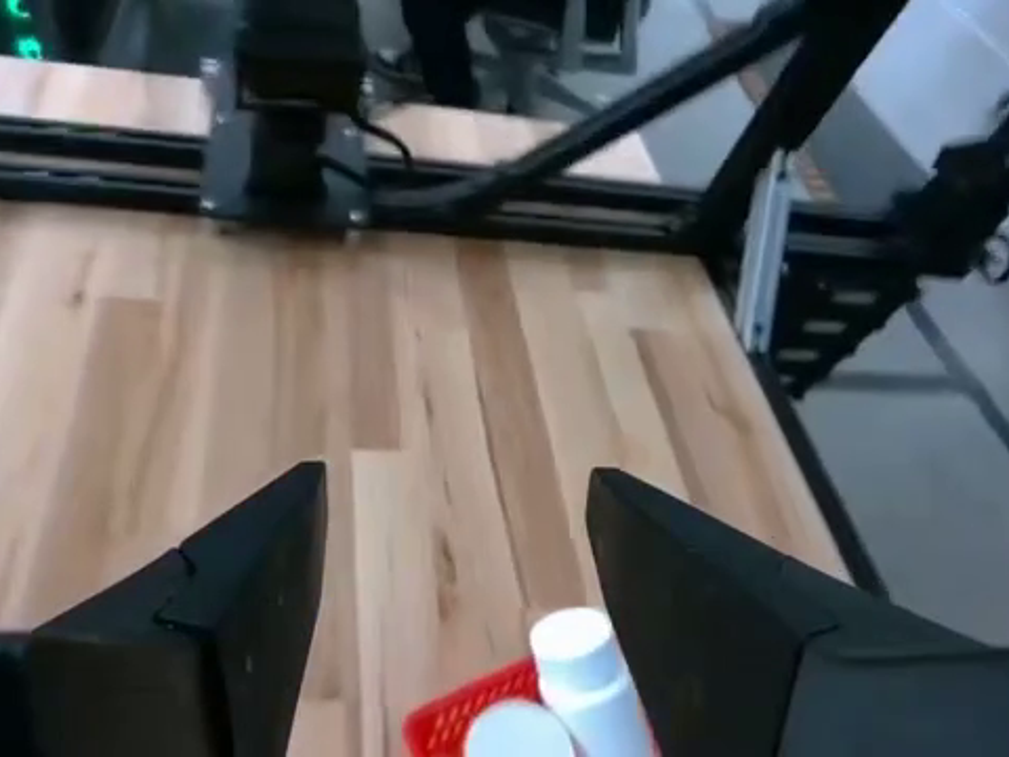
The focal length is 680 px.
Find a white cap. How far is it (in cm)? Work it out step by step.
Pixel: (577, 652)
Endpoints: (567, 611), (587, 690)
Size in pixels = √((587 - 567)² + (690 - 611)²) = 81 px
Real size ≈ 3.3 cm
Distance = focal length × real size / size in pixels = 680 × 3.3 / 81 = 27.7 cm
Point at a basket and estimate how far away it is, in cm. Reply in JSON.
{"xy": [436, 726], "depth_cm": 28.4}
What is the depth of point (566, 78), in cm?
204.6
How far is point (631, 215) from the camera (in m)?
0.606
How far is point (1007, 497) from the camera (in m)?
1.725
